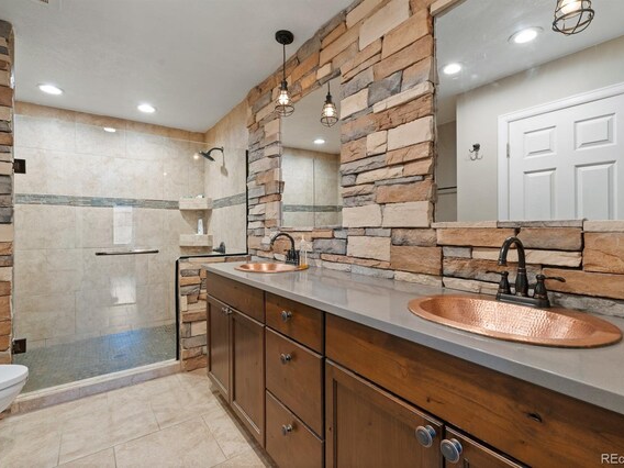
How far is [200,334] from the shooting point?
2.72 m

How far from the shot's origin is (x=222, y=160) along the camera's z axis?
3.47 metres

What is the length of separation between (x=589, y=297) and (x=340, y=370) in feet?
2.69

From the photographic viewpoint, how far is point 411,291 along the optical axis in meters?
1.27

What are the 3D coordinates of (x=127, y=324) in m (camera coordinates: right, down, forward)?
(-1.77, 0.88, 3.04)

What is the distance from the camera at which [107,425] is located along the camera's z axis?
1.94 meters

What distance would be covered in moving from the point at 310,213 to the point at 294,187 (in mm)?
285

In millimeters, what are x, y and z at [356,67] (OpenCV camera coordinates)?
(257, -952, 1764)

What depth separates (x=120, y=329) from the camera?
300cm

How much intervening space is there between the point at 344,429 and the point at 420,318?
481 millimetres

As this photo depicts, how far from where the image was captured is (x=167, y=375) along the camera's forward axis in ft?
8.51

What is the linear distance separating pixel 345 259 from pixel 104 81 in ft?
8.55

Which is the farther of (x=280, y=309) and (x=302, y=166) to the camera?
(x=302, y=166)

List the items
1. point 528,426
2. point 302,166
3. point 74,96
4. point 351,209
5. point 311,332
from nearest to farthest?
point 528,426 → point 311,332 → point 351,209 → point 302,166 → point 74,96

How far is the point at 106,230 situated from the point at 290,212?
73.2 inches

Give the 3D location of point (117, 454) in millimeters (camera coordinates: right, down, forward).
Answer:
(-1039, 1177, 1685)

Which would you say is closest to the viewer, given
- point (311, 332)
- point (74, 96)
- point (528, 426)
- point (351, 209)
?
point (528, 426)

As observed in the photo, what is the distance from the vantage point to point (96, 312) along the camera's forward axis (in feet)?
9.63

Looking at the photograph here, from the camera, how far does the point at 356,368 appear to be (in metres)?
0.99

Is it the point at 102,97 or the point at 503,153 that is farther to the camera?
the point at 102,97

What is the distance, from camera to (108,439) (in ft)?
5.91

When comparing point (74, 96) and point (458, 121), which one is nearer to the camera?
point (458, 121)

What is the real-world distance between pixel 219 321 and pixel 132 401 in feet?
2.89
